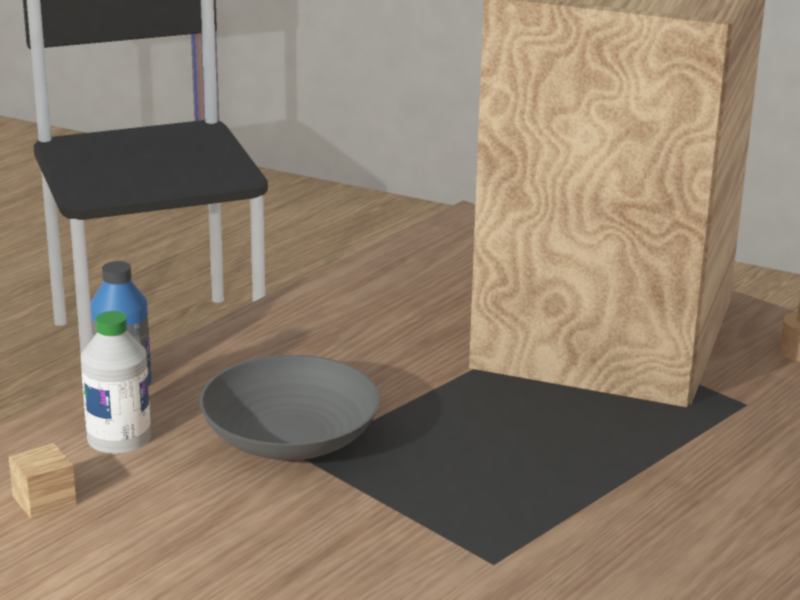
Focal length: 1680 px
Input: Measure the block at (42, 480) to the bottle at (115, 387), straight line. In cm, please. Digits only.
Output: 13
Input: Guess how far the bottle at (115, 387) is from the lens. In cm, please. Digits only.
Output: 166
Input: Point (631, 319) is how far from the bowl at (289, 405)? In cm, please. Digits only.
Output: 37
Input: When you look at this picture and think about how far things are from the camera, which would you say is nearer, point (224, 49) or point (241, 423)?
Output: point (241, 423)
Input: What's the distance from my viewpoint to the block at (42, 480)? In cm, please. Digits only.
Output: 158
